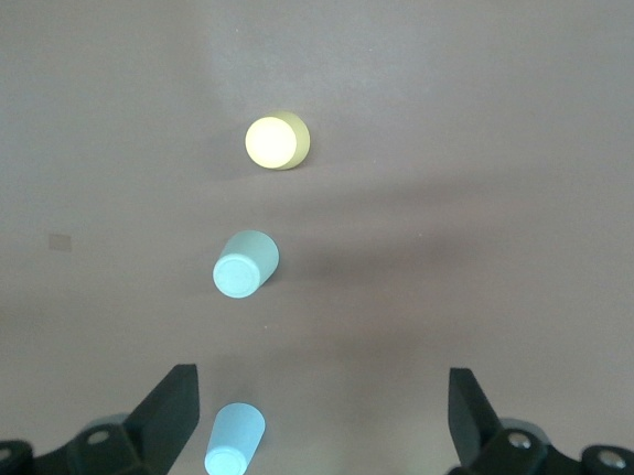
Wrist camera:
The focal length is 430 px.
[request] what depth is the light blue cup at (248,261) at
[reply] 500 millimeters
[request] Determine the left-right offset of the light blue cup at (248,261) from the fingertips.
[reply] 111 millimeters to the left
